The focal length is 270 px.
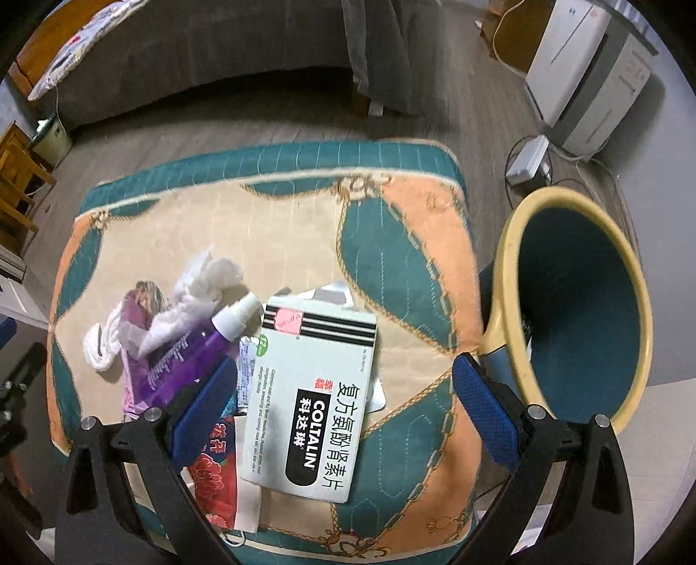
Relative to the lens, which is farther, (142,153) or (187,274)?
(142,153)

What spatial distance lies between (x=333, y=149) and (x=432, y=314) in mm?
173

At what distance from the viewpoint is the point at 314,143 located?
0.24m

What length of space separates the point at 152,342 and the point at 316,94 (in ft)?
2.45

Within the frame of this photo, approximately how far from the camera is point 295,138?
560 millimetres

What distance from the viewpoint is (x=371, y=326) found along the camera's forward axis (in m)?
0.16

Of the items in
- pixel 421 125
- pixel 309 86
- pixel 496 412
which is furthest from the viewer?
pixel 309 86

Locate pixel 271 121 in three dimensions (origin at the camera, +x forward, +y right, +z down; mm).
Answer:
(585, -189, -423)

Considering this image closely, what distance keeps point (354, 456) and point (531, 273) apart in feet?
1.16

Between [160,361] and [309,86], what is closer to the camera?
[160,361]

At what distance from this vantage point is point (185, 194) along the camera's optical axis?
22.9cm

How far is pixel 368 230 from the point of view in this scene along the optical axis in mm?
210

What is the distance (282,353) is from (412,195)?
6.49 inches

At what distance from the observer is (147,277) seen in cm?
21.1

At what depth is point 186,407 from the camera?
0.227 ft

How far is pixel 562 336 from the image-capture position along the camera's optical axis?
0.31 meters

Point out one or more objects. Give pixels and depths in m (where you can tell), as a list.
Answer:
- white Coltalin medicine box [313,400]: 0.147 m
- grey bed [196,57]
- purple spray bottle [192,357]: 0.163 m

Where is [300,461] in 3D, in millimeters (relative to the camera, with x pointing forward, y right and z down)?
(134, -26, 107)
